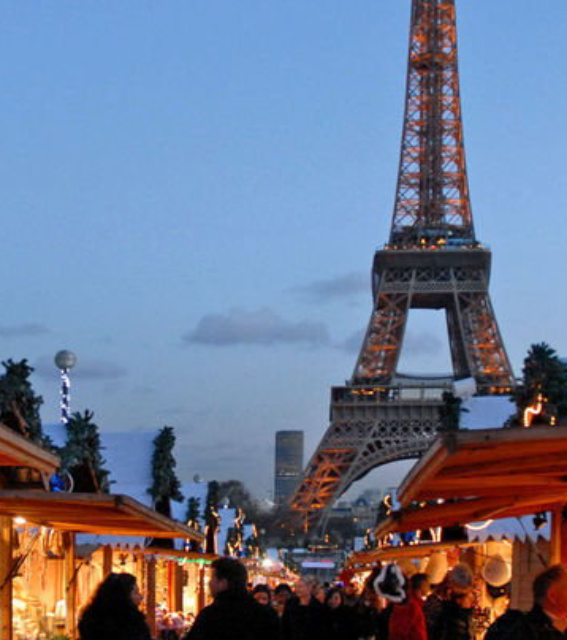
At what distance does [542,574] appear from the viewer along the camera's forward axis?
6.08m

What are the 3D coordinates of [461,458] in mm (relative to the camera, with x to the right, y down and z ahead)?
(825, 642, 6252)

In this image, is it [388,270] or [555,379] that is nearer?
[555,379]

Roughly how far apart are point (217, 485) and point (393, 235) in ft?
70.7

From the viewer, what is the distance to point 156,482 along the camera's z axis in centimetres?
2439

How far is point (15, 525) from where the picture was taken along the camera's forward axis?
12.0m

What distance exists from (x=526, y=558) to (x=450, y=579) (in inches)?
66.4

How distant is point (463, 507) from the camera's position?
37.2ft

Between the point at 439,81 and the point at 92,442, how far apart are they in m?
45.9

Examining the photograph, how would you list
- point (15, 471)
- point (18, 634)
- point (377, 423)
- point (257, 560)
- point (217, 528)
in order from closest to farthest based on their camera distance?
point (18, 634)
point (15, 471)
point (217, 528)
point (257, 560)
point (377, 423)

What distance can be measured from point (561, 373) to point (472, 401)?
1103 centimetres

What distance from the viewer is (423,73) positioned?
2440 inches

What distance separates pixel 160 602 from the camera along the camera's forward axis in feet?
92.4

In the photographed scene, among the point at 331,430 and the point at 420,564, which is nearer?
the point at 420,564

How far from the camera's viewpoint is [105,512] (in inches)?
455

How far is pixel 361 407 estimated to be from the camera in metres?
55.3

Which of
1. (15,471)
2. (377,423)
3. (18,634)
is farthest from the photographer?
(377,423)

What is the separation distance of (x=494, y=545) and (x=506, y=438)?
13653mm

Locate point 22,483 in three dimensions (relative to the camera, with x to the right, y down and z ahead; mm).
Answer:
(-2872, 1811, 15150)

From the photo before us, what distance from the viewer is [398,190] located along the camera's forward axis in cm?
6171

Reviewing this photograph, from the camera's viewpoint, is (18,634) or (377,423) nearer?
(18,634)

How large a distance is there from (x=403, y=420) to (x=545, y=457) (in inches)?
1930

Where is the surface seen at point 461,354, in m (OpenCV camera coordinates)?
(8.17, 1.56, 61.87)
